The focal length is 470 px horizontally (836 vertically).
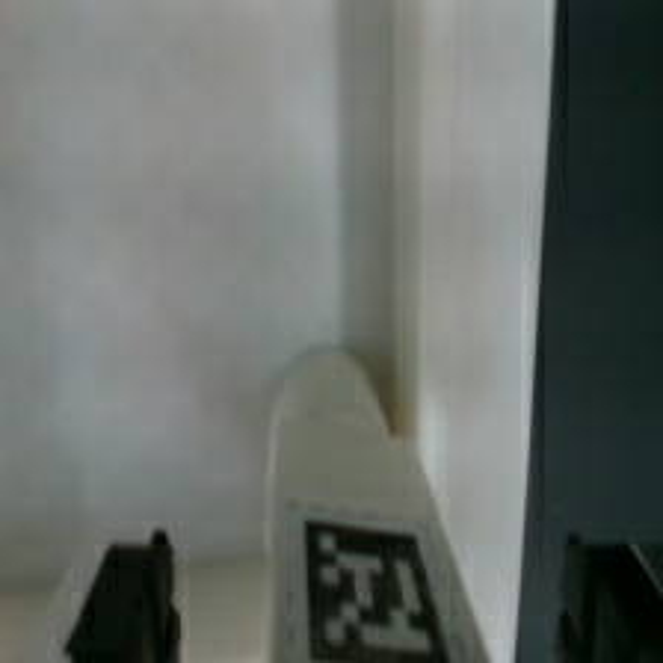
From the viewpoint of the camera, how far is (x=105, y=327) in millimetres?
117

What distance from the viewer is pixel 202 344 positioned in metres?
0.121

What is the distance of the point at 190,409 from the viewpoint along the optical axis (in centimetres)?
12.3

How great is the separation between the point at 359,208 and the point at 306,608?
6.4 centimetres

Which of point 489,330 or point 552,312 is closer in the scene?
point 489,330

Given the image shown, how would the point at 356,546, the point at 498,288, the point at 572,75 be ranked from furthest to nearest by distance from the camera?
the point at 572,75 → the point at 498,288 → the point at 356,546

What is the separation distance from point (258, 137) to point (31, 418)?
71mm

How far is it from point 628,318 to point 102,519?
152mm

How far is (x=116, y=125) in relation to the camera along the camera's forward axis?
110mm

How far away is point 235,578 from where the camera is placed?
0.127 metres

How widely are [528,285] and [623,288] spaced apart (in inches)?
2.13

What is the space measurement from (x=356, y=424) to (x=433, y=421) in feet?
0.057

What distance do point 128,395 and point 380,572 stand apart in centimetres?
7.7

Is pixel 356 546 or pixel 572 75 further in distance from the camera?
pixel 572 75

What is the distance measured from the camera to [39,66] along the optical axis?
106mm

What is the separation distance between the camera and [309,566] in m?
0.077

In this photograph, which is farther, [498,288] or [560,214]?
[560,214]

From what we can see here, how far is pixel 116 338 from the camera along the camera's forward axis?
118mm

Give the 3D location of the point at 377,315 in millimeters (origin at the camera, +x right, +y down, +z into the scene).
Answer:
(11, -2, 124)

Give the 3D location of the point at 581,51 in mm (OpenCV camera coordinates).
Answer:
(64, -40, 123)

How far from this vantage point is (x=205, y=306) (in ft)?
0.392

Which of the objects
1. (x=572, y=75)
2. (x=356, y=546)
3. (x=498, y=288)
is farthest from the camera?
(x=572, y=75)

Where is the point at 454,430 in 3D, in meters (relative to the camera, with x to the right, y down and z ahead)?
(0.027, 0.013, 0.105)
